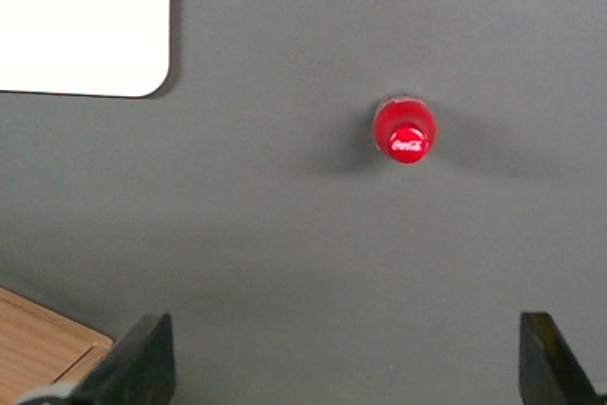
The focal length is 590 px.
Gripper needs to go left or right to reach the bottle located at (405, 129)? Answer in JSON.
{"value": "right"}
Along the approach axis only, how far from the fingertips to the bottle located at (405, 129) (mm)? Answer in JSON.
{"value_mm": 345}
